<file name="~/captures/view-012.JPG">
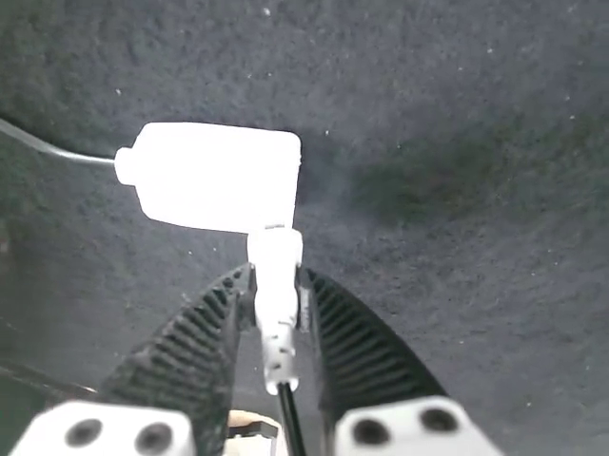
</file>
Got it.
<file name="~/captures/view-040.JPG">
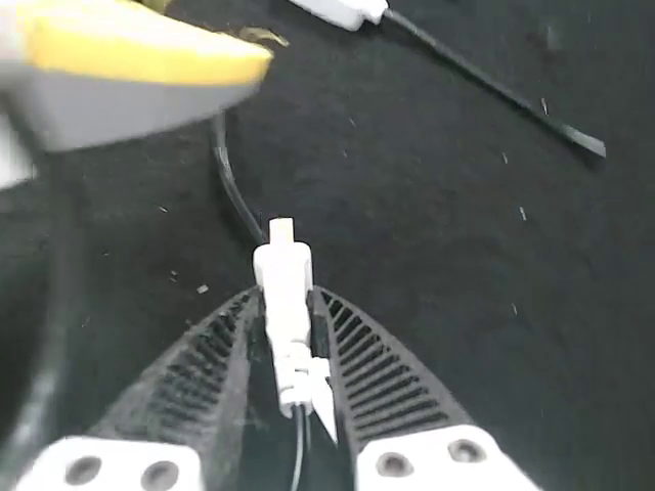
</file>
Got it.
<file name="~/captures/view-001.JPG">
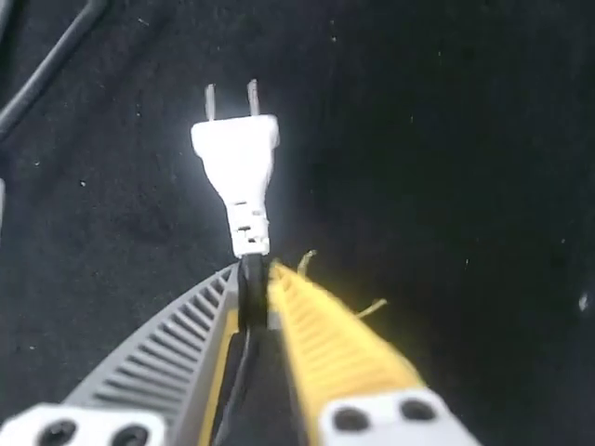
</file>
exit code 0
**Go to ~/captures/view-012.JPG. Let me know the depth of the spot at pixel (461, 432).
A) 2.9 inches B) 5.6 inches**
A

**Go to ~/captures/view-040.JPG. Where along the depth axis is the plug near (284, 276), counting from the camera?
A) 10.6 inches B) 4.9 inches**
B

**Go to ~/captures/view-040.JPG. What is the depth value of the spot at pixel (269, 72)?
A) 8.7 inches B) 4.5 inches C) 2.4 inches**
A

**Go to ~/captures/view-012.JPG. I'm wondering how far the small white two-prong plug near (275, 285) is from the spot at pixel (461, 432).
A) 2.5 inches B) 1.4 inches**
A

